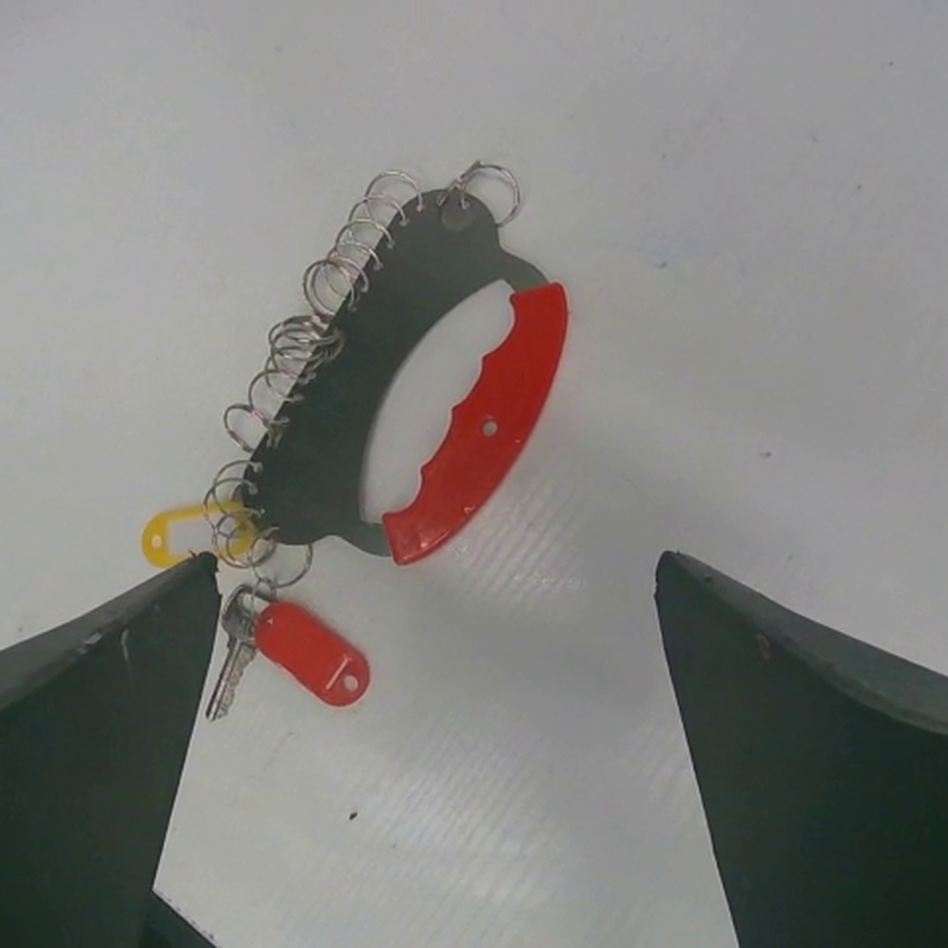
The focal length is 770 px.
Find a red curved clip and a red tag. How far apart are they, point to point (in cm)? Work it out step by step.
Red curved clip: at (494, 419), depth ≈ 28.3 cm
Red tag: at (293, 636), depth ≈ 28.6 cm
Offset in the image plane ≈ 11.0 cm
Depth offset = 28.6 − 28.3 = 0.3 cm
Total distance = √(offset in the image plane² + depth offset²) = √(11.0² + 0.3²) = 11.0 cm
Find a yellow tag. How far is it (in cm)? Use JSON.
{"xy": [174, 534], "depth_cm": 30.3}
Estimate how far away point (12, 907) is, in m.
0.08
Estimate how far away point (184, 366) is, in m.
0.31
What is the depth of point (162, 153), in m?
0.33
